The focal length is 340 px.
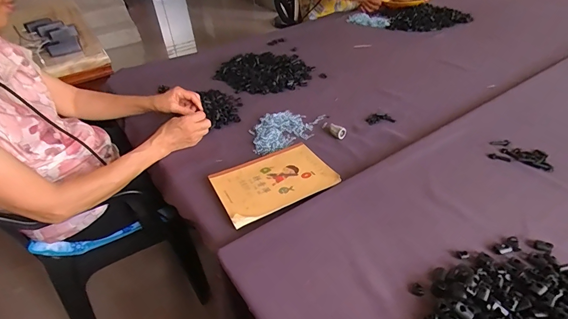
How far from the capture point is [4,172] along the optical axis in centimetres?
54.5

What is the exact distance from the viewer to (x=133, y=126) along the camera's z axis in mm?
886

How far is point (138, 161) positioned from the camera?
0.697 meters

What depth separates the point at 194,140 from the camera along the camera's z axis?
0.765 m

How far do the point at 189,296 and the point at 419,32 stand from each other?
4.128 feet

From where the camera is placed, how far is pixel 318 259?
475mm

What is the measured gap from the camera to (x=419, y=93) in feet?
2.886

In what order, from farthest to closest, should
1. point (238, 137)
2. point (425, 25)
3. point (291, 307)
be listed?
point (425, 25) → point (238, 137) → point (291, 307)

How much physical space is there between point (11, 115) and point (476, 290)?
77.6cm

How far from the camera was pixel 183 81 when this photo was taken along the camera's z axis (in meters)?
1.251

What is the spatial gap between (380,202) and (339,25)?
1116 mm

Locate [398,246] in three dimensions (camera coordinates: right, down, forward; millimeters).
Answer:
(166, 127, 492)

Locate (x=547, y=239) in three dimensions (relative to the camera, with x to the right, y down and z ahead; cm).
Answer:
(37.0, 11.3, 47.7)

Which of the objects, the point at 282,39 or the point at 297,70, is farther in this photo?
the point at 282,39

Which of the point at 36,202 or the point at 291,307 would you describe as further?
the point at 36,202

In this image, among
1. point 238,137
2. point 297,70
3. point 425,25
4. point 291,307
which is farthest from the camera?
point 425,25

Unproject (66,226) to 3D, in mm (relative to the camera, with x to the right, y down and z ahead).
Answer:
(-468, 144, 733)

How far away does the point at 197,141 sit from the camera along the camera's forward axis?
0.776 meters

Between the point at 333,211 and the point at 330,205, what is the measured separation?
17 millimetres

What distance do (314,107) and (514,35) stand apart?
2.925ft

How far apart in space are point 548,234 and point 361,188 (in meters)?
0.269

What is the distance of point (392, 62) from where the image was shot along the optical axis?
1071mm

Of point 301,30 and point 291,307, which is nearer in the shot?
point 291,307
